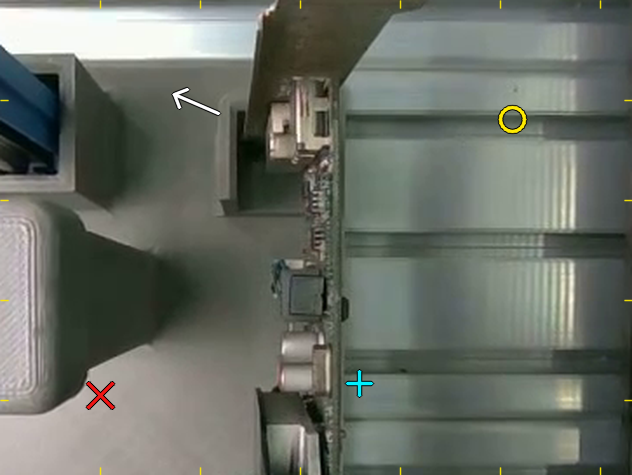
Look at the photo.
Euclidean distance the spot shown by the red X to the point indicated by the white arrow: 103 mm.
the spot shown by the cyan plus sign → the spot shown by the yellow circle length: 102 mm.
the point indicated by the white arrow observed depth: 230 mm.
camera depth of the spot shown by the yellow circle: 239 mm.
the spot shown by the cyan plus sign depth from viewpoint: 231 mm.
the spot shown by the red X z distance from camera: 219 mm.
